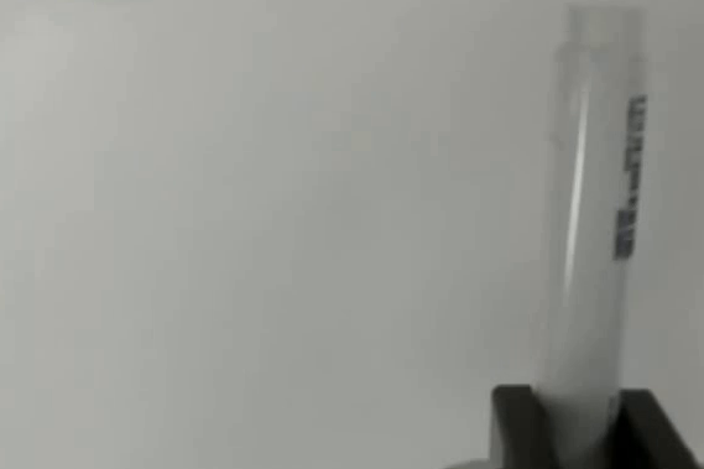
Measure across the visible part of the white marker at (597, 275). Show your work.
Real size ~ 1.4 cm
Edge pixels: (548, 272), (626, 278)
Apparent size = sqrt((626 - 548)**2 + (278 - 272)**2) = 78 px
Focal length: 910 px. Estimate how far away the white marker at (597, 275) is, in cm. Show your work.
Distance from the camera = focal length * real size / apparent size = 910 * 1.4 / 78 = 16.3 cm
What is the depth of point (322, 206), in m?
0.291
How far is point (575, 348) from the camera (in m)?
0.165
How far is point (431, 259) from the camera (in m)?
0.296
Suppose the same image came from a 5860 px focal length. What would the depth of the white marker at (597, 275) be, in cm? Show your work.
Distance from the camera = focal length * real size / apparent size = 5860 * 1.4 / 78 = 105.2 cm
